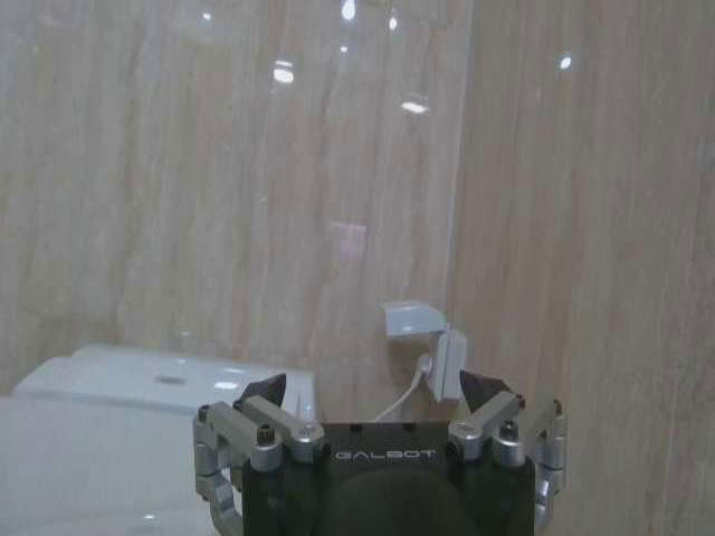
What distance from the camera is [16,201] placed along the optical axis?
692mm

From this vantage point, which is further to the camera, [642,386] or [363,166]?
[363,166]

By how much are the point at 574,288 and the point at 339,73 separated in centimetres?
56.6

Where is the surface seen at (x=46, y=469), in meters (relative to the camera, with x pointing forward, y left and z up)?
(0.355, 0.310, -0.143)

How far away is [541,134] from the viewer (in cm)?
46.8

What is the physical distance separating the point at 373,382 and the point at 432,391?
5.84 inches

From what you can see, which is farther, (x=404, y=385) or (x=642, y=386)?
(x=404, y=385)

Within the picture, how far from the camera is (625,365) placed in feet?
0.99

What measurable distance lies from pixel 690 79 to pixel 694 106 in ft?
0.06

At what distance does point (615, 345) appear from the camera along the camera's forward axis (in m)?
0.31

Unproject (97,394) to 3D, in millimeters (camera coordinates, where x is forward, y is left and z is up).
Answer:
(451, 331, -112)

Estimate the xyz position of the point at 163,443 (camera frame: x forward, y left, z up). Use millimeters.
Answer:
(398, 219, -139)

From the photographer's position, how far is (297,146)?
2.419 ft

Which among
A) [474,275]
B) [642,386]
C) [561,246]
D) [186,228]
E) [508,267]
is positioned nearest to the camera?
[642,386]

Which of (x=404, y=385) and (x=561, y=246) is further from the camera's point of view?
(x=404, y=385)

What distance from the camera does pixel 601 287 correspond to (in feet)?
1.11

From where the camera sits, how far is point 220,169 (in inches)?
28.45

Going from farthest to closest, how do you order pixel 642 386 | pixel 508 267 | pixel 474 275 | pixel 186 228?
1. pixel 186 228
2. pixel 474 275
3. pixel 508 267
4. pixel 642 386

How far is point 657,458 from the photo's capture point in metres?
0.27

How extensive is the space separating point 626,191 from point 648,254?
5.2cm

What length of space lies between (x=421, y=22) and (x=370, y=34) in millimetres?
115

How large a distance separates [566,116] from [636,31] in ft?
0.31

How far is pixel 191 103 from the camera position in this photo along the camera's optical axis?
0.72 metres
